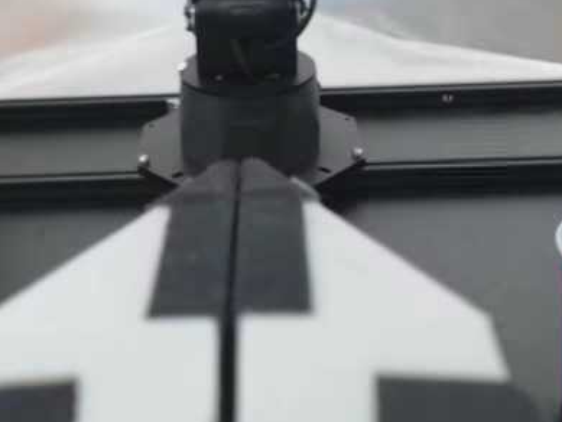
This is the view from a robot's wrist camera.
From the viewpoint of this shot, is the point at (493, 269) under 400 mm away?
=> no
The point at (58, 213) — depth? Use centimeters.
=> approx. 78.5 cm
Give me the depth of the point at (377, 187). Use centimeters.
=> approx. 82.1 cm
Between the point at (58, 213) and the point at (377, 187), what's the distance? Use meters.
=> approx. 0.280 m
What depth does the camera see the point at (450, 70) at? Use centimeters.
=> approx. 101.8 cm
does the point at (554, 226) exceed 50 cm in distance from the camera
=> yes
